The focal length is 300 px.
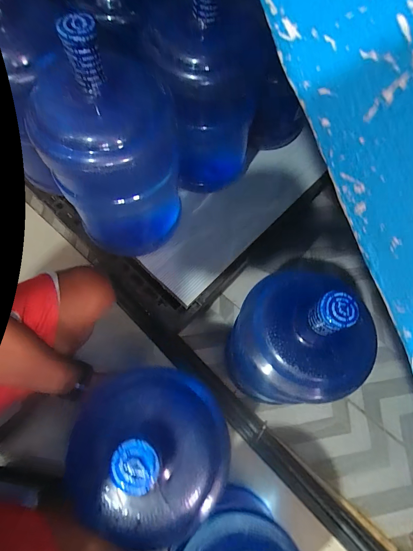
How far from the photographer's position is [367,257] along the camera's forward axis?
0.114 metres

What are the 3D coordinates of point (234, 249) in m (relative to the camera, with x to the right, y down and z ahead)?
(0.076, -0.070, 0.810)

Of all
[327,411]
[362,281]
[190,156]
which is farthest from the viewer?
[362,281]

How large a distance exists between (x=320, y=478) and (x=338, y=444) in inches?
3.82

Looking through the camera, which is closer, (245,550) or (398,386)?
(245,550)

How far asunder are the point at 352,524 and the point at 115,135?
968mm

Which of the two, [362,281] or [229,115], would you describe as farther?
[362,281]

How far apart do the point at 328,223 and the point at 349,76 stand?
1037 millimetres

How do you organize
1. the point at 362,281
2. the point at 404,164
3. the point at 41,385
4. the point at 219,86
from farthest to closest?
the point at 362,281 → the point at 219,86 → the point at 41,385 → the point at 404,164

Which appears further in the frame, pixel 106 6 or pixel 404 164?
pixel 106 6

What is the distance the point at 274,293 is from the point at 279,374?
146mm

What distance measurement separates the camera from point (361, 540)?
2.293 feet

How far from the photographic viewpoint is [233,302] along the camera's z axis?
929mm

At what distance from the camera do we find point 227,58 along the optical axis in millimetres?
604

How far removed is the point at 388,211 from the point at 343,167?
0.020 metres

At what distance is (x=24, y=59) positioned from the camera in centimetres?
55.1

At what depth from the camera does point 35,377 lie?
1.626 ft

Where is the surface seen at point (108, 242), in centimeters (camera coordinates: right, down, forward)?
(-23.4, -7.8, 72.6)

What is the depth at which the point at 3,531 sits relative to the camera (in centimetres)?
40.3

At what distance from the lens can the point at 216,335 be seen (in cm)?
88.8

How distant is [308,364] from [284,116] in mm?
674

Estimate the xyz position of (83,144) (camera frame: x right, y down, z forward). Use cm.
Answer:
(-19.1, -20.4, 47.1)

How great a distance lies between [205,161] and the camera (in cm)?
77.8
